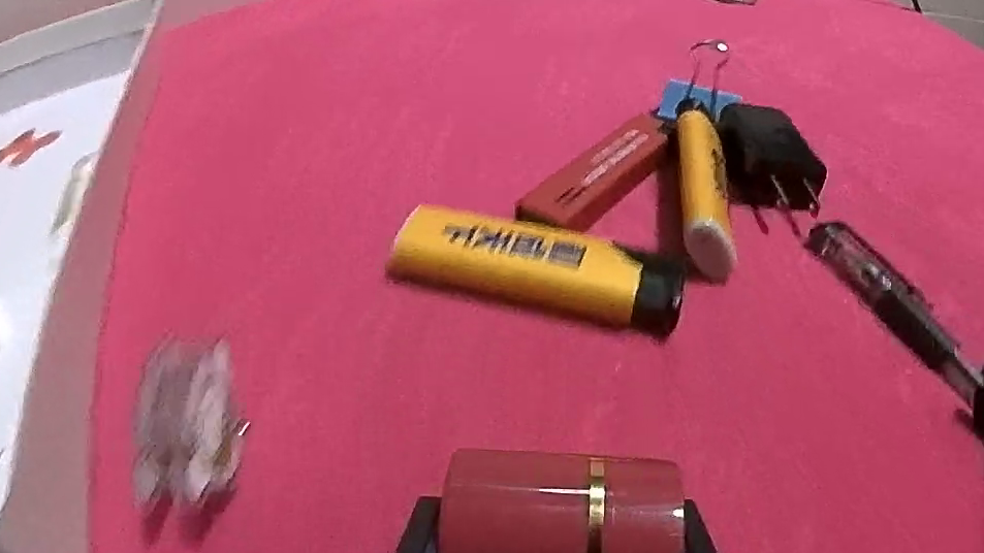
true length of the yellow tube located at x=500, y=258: 78 mm
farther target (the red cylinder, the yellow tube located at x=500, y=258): The yellow tube
